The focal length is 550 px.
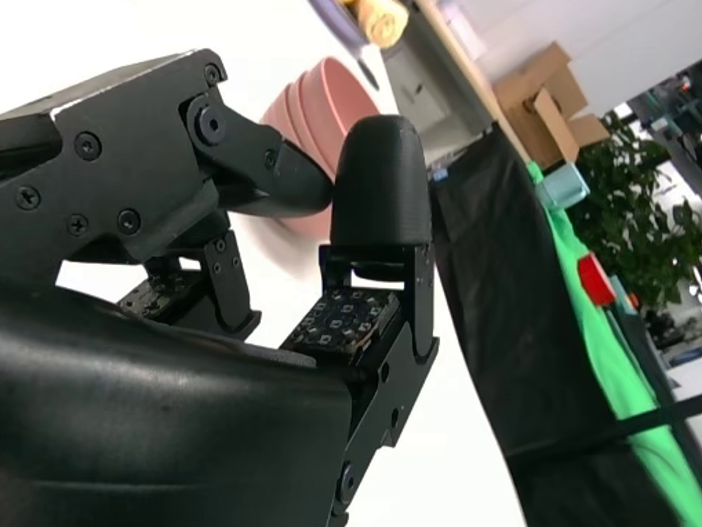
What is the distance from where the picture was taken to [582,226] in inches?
138.41

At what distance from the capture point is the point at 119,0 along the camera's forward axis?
0.352 meters

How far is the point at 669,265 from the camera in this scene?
3.227m

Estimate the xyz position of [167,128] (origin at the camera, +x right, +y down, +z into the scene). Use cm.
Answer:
(-3.1, -2.2, 9.1)

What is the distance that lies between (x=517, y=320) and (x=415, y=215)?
0.841 metres

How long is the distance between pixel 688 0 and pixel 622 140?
1.661m

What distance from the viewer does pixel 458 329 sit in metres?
0.979

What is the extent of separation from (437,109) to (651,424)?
4.925 feet

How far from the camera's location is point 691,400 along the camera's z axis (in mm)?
678

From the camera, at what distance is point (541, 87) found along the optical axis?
6.641 ft

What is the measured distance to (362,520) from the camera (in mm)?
295

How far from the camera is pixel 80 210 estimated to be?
0.261 feet

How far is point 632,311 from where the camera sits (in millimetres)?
1368

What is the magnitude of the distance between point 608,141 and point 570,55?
5.474 feet

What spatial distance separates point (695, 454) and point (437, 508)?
0.922 m

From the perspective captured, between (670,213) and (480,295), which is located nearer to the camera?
(480,295)

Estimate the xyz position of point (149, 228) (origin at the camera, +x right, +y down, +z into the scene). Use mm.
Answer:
(-33, -6, 90)

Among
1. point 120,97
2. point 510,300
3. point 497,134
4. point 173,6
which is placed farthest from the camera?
point 497,134

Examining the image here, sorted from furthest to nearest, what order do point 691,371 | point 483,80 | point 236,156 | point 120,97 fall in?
1. point 483,80
2. point 691,371
3. point 236,156
4. point 120,97

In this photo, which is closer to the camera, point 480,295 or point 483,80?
point 480,295

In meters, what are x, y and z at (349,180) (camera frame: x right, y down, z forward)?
(0.000, -0.021, 0.137)

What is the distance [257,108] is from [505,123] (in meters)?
1.783

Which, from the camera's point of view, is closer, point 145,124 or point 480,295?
point 145,124
